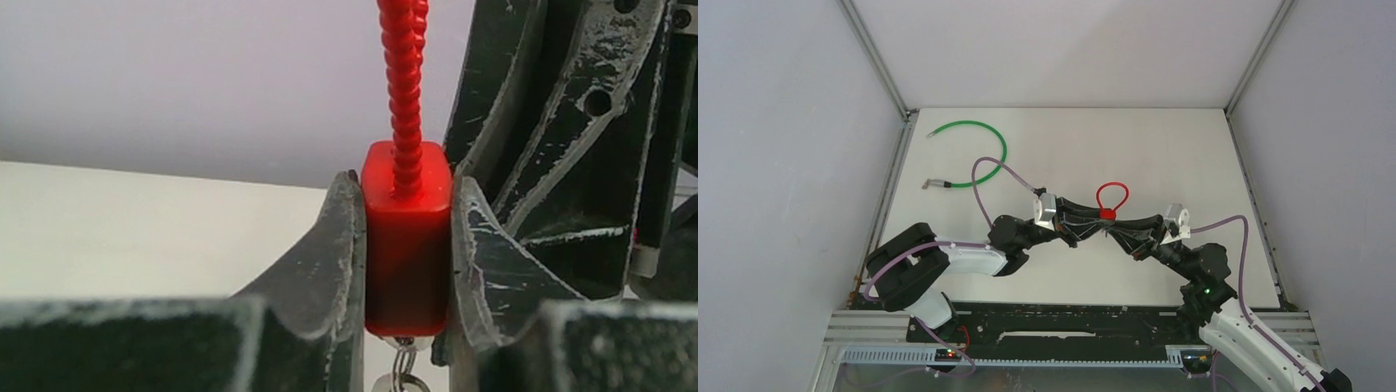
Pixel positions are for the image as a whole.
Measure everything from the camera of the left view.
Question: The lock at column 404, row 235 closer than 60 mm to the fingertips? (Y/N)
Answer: Y.

